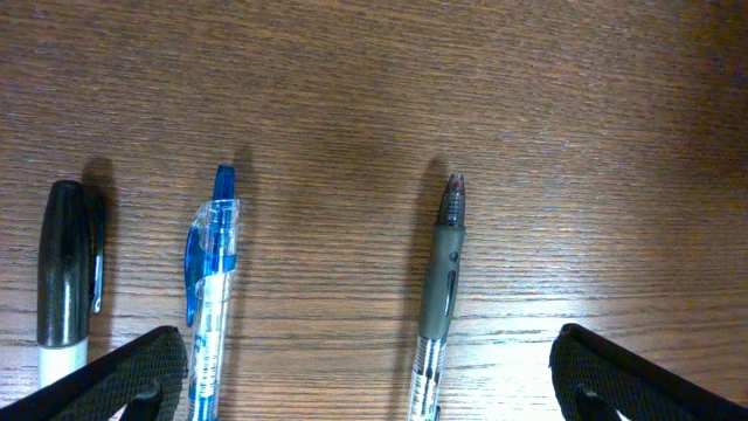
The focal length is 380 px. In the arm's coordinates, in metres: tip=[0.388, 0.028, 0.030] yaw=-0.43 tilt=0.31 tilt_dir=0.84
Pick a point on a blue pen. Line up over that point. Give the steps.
Blue pen: pixel (214, 229)
Spot straight below the gripper: (361, 288)
Offset right in the image ~ -0.046 m
Offset up in the image ~ 0.024 m
Image right, in the arm's axes = (cos(yaw), sin(yaw)) = (cos(-0.43), sin(-0.43)) = (0.909, -0.417)
Image up, in the arm's axes = (-sin(yaw), cos(yaw)) = (0.417, 0.909)
Move = offset right * image right + offset up * image up = -0.046 * (0.909, -0.417) + 0.024 * (0.417, 0.909) = (-0.032, 0.041) m
Goal = tip + move = (0.388, 0.028) + (-0.032, 0.041) = (0.356, 0.069) m
Distance to move = sqrt((-0.032)**2 + 0.041**2) = 0.052 m
Lined up already (within 0.02 m)? 0.052 >= 0.02, so no
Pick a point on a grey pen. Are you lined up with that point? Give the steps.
Grey pen: pixel (442, 270)
Spot straight below the gripper: (361, 288)
Offset right in the image ~ 0.026 m
Offset up in the image ~ 0.009 m
Image right, in the arm's axes = (cos(yaw), sin(yaw)) = (cos(-0.43), sin(-0.43)) = (0.909, -0.417)
Image up, in the arm's axes = (-sin(yaw), cos(yaw)) = (0.417, 0.909)
Move = offset right * image right + offset up * image up = 0.026 * (0.909, -0.417) + 0.009 * (0.417, 0.909) = (0.027, -0.003) m
Goal = tip + move = (0.388, 0.028) + (0.027, -0.003) = (0.415, 0.025) m
Distance to move = sqrt(0.027**2 + (-0.003)**2) = 0.027 m
Lined up (within 0.02 m)? 0.027 >= 0.02, so no
